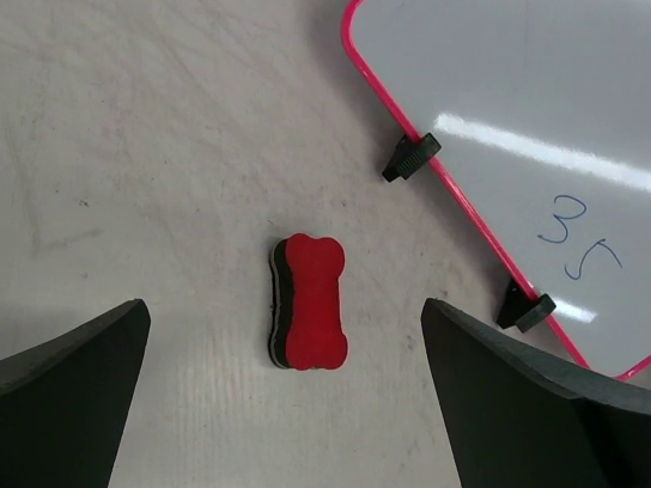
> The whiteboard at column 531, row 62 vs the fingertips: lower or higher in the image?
The whiteboard at column 531, row 62 is higher in the image.
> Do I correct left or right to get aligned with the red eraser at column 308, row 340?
Confirmed: right.
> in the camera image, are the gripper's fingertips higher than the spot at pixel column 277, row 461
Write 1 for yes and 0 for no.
1.
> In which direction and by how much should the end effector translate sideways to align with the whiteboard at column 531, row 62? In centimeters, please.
Around 15.5 cm right.
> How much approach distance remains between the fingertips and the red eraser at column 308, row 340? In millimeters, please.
Roughly 38 mm.
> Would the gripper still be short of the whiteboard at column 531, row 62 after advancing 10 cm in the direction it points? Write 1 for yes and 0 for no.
1
